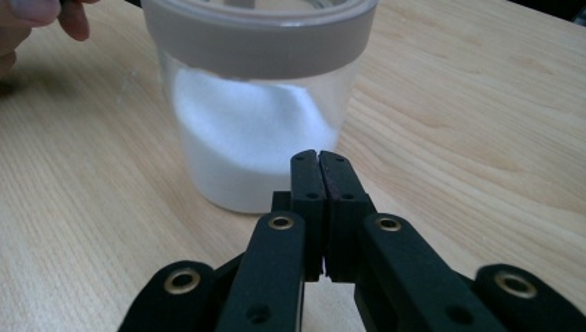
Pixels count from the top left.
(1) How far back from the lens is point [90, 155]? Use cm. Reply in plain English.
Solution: Along the camera's viewing axis, point [90, 155] is 15.9 cm out.
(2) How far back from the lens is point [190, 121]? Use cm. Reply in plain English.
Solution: Along the camera's viewing axis, point [190, 121] is 11.4 cm out.
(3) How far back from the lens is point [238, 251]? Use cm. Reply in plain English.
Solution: Along the camera's viewing axis, point [238, 251] is 13.2 cm out.
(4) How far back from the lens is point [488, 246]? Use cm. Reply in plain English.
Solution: Along the camera's viewing axis, point [488, 246] is 14.6 cm out.
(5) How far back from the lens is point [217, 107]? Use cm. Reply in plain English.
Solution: Along the camera's viewing axis, point [217, 107] is 10.4 cm out.
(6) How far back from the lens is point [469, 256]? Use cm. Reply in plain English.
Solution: Along the camera's viewing axis, point [469, 256] is 14.1 cm out.
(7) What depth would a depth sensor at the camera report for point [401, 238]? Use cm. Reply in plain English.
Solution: Measured from the camera, point [401, 238] is 6.7 cm away.
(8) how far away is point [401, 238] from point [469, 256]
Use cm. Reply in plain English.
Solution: Measured in 3D, the distance from point [469, 256] to point [401, 238] is 9.9 cm.
